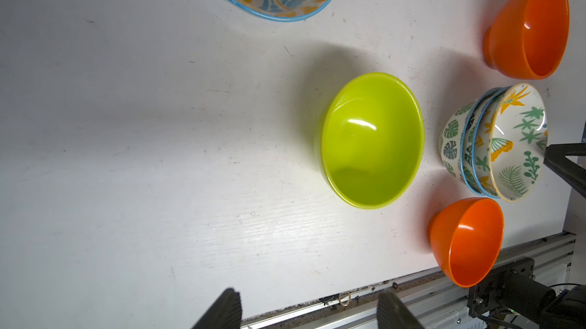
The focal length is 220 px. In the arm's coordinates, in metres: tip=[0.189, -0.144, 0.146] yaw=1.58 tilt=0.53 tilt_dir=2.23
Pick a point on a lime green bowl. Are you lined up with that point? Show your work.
Lime green bowl: at (373, 129)
Spot straight below the gripper: (252, 209)
Error right in the picture ≈ 0.125 m
Error up in the picture ≈ 0.073 m
Picture right, in the arm's axes = (cos(yaw), sin(yaw)) = (cos(1.58), sin(1.58)) = (-0.009, 1.000)
Picture up, in the arm's axes = (-sin(yaw), cos(yaw)) = (-1.000, -0.009)
Move = error right · picture right + error up · picture up = 0.125 · (-0.009, 1.000) + 0.073 · (-1.000, -0.009) = (-0.074, 0.124) m
Goal = tip + move = (0.189, -0.144) + (-0.074, 0.124) = (0.115, -0.020) m
Distance to move = √((-0.074)² + 0.124²) = 0.144 m
Lined up (within 0.02 m)? 0.144 ≥ 0.02, so no
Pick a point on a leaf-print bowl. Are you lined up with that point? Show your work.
Leaf-print bowl: at (285, 2)
Spot straight below the gripper: (252, 209)
Error right in the picture ≈ 0.033 m
Error up in the picture ≈ 0.171 m
Picture right, in the arm's axes = (cos(yaw), sin(yaw)) = (cos(1.58), sin(1.58)) = (-0.009, 1.000)
Picture up, in the arm's axes = (-sin(yaw), cos(yaw)) = (-1.000, -0.009)
Move = error right · picture right + error up · picture up = 0.033 · (-0.009, 1.000) + 0.171 · (-1.000, -0.009) = (-0.171, 0.031) m
Goal = tip + move = (0.189, -0.144) + (-0.171, 0.031) = (0.018, -0.113) m
Distance to move = √((-0.171)² + 0.031²) = 0.174 m
Lined up (within 0.02 m)? 0.174 ≥ 0.02, so no
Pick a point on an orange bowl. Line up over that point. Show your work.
Orange bowl: at (471, 226)
Spot straight below the gripper: (252, 209)
Error right in the picture ≈ 0.301 m
Error up in the picture ≈ -0.054 m
Picture right, in the arm's axes = (cos(yaw), sin(yaw)) = (cos(1.58), sin(1.58)) = (-0.009, 1.000)
Picture up, in the arm's axes = (-sin(yaw), cos(yaw)) = (-1.000, -0.009)
Move = error right · picture right + error up · picture up = 0.301 · (-0.009, 1.000) + (-0.054) · (-1.000, -0.009) = (0.051, 0.301) m
Goal = tip + move = (0.189, -0.144) + (0.051, 0.301) = (0.240, 0.157) m
Distance to move = √(0.051² + 0.301²) = 0.305 m
Already lined up (within 0.02 m)? 0.305 ≥ 0.02, so no
